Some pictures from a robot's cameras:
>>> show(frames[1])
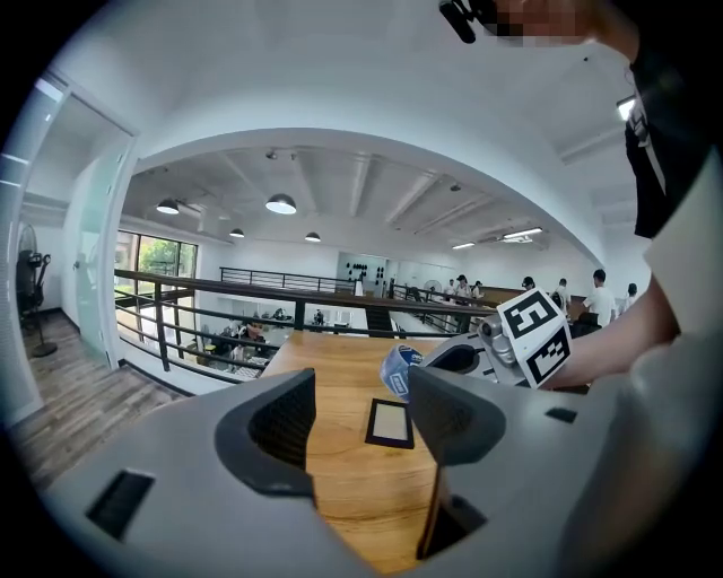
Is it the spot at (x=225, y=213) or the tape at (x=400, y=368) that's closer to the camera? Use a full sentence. Of the spot at (x=225, y=213) and the tape at (x=400, y=368), the lower depth value goes to the tape at (x=400, y=368).
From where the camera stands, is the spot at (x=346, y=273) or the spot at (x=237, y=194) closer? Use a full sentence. The nearer to the camera, of the spot at (x=346, y=273) and the spot at (x=237, y=194), is the spot at (x=237, y=194).
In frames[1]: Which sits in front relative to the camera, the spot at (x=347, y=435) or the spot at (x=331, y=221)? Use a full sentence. The nearer to the camera, of the spot at (x=347, y=435) and the spot at (x=331, y=221), is the spot at (x=347, y=435).
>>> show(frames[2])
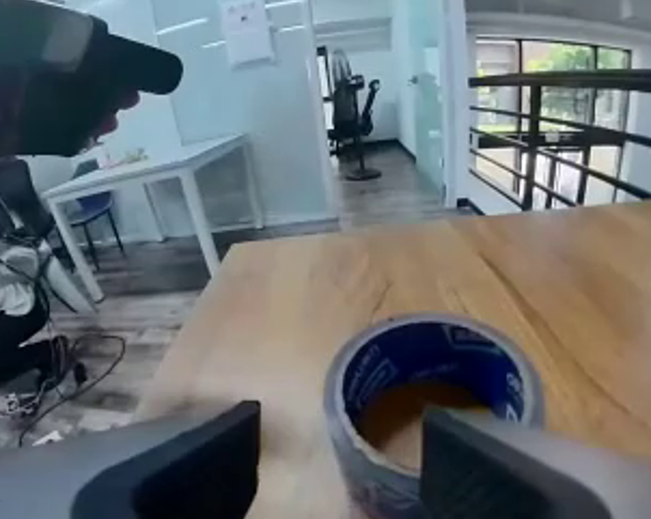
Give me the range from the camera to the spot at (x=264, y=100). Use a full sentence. The camera's distance to the spot at (x=264, y=100) comes out to 7.1 feet.
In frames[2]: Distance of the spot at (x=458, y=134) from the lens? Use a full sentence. The spot at (x=458, y=134) sits 7.2 feet from the camera.
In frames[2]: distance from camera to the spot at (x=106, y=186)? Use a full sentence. The spot at (x=106, y=186) appears at a camera distance of 4.9 feet.
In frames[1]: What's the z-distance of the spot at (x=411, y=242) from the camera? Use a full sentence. Along the camera's viewing axis, the spot at (x=411, y=242) is 20.9 feet out.
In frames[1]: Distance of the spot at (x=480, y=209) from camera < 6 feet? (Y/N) N.
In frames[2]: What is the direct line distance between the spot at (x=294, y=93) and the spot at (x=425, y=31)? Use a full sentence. A string stretched from the spot at (x=294, y=93) to the spot at (x=425, y=31) would measure 3.9 feet.
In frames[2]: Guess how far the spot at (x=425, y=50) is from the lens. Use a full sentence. From the lens, the spot at (x=425, y=50) is about 7.6 feet away.
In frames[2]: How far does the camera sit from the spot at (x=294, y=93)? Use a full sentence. The distance between the lens and the spot at (x=294, y=93) is 7.0 feet.
